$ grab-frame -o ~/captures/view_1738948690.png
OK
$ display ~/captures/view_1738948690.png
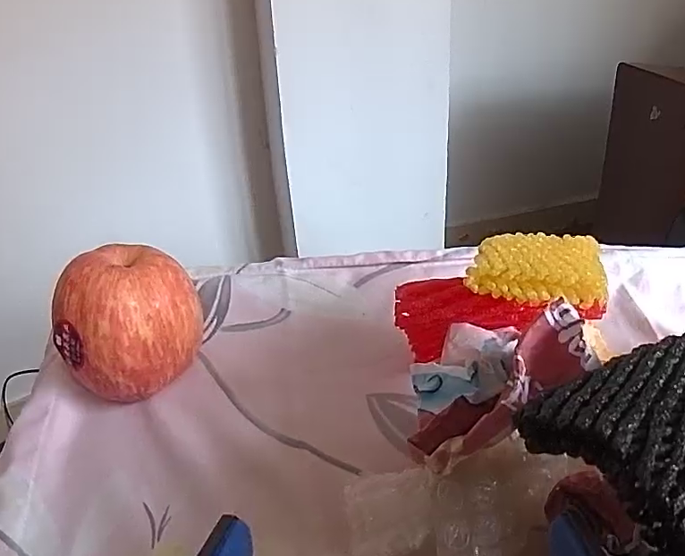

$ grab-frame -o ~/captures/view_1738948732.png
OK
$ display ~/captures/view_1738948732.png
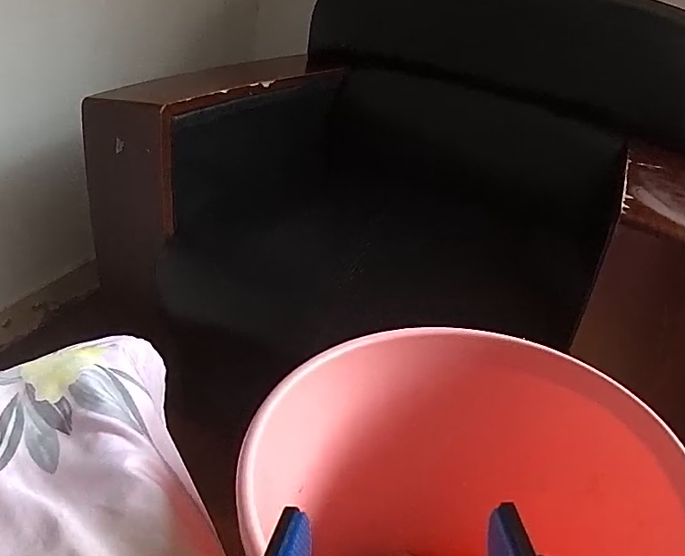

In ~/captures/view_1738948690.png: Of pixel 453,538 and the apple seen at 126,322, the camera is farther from the apple seen at 126,322.
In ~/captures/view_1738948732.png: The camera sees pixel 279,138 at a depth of 90.4 cm.
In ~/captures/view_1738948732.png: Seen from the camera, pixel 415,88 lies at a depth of 98.9 cm.
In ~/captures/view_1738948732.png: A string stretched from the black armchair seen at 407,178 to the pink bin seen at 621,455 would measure 78.3 cm.
